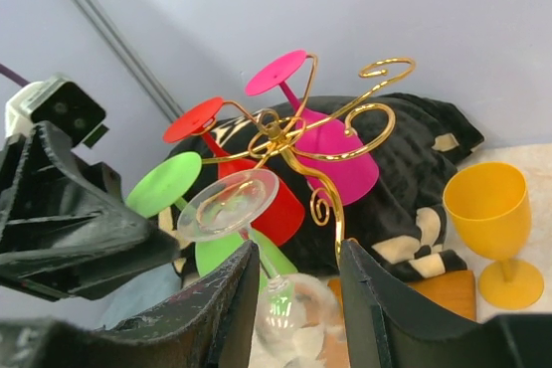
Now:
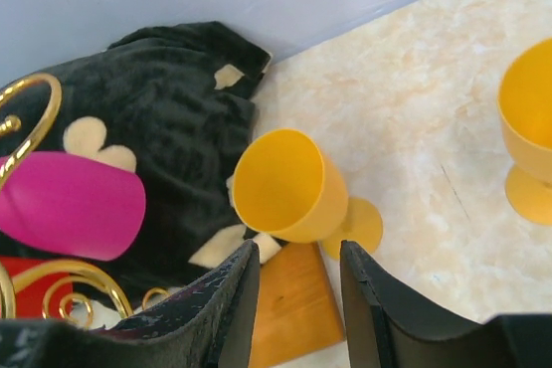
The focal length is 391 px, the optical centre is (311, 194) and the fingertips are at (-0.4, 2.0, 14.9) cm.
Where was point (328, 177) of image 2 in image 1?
[523, 204]
